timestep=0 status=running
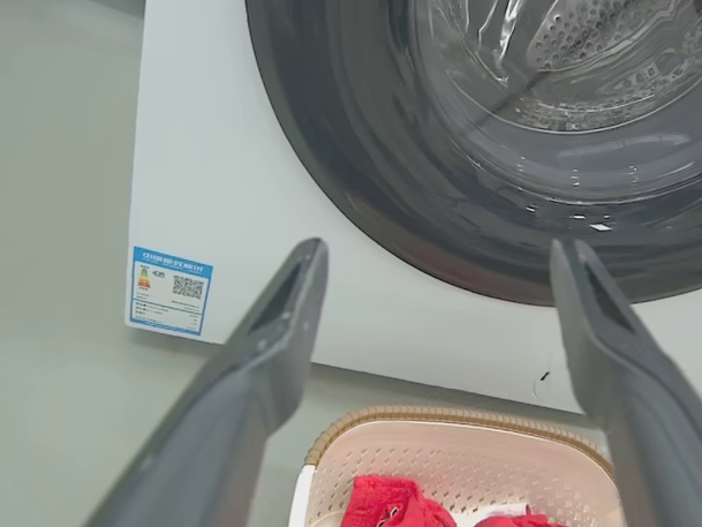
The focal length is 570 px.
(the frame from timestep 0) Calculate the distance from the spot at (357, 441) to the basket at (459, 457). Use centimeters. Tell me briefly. Just about 10.2cm.
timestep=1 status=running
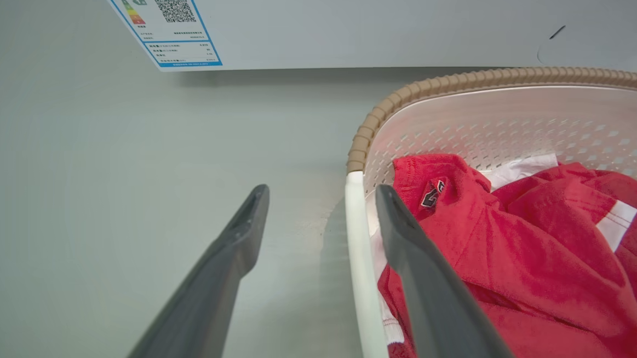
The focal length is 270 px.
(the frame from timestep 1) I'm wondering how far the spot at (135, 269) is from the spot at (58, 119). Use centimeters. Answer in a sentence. That's roughly 23.8cm.
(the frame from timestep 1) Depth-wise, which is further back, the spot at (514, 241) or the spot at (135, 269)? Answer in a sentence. The spot at (135, 269) is farther.
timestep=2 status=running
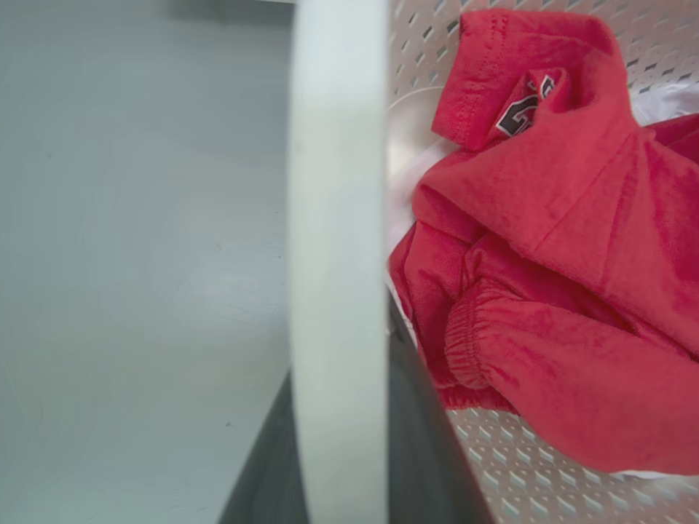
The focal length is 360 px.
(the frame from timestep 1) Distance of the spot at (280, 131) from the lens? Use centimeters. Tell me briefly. About 33.9cm from the camera.
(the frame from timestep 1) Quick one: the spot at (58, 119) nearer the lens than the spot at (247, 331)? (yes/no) no
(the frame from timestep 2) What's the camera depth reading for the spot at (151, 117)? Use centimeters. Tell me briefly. Looks like 20.5cm.
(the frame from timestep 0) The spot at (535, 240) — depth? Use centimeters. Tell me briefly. Roughly 44.8cm from the viewpoint.
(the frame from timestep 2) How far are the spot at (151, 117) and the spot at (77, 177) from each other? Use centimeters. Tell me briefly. Just about 5.3cm.
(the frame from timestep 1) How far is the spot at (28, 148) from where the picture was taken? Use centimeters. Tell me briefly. Approximately 32.6cm.
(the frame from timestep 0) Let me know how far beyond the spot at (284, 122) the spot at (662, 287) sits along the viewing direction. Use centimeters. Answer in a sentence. I'd say 6.1cm.
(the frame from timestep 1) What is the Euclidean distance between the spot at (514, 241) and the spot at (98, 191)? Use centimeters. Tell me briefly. Roughly 41.6cm.
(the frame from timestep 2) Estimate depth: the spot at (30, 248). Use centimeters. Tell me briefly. About 19.1cm.
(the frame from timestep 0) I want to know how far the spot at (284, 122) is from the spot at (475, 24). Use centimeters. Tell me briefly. About 15.5cm apart.
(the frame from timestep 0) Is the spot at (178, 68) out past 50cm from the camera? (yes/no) no
